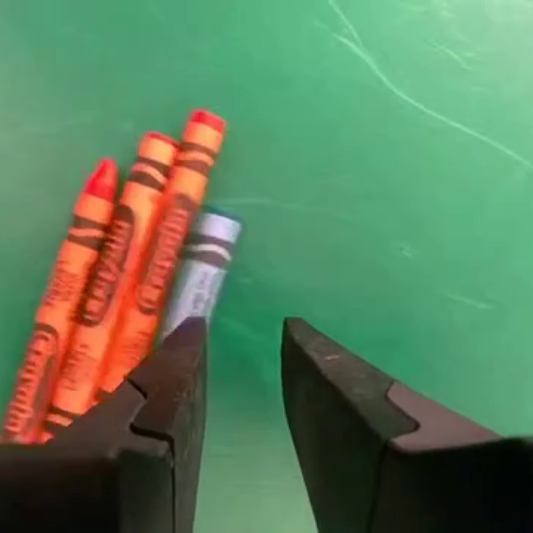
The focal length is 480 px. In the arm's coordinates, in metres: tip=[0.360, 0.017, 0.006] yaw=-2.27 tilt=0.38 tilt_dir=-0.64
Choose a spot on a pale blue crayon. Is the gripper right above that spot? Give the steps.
Pale blue crayon: pixel (199, 267)
Spot straight below the gripper: (251, 336)
Offset right in the picture ≈ -0.013 m
Offset up in the picture ≈ 0.017 m
Picture right, in the arm's axes = (cos(yaw), sin(yaw)) = (cos(-2.27), sin(-2.27)) = (-0.644, -0.765)
Picture up, in the arm's axes = (-sin(yaw), cos(yaw)) = (0.765, -0.644)
Move = offset right × picture right + offset up × picture up = -0.013 × (-0.644, -0.765) + 0.017 × (0.765, -0.644) = (0.021, -0.001) m
Goal = tip + move = (0.360, 0.017) + (0.021, -0.001) = (0.381, 0.016) m
Length of the move = √(0.021² + (-0.001)²) = 0.021 m
Lined up (within 0.02 m)? 0.021 ≥ 0.02, so no
